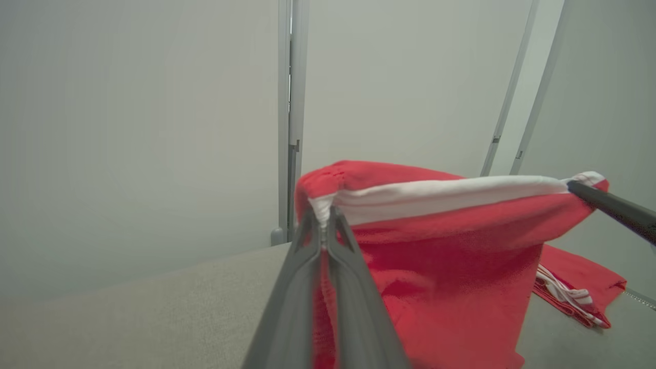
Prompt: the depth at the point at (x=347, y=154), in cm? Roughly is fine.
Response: Estimated at 81 cm.

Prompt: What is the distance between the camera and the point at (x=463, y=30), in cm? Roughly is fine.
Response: Maybe 86 cm.

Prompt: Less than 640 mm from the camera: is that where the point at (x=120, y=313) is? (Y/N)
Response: Y

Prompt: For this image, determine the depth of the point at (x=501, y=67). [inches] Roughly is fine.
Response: I'd estimate 41 in.

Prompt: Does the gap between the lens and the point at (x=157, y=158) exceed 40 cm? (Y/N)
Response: Y

